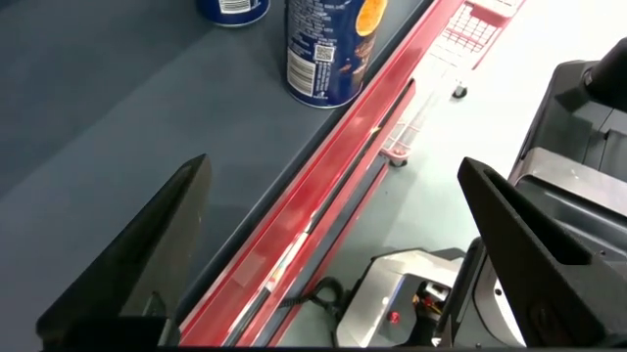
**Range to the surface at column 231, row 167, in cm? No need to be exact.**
23

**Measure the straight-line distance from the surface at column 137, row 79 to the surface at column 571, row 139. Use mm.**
534

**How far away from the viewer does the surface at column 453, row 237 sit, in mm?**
1242

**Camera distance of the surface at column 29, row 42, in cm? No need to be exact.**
27

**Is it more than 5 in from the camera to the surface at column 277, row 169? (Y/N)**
Y.

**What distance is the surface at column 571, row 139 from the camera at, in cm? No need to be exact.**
44

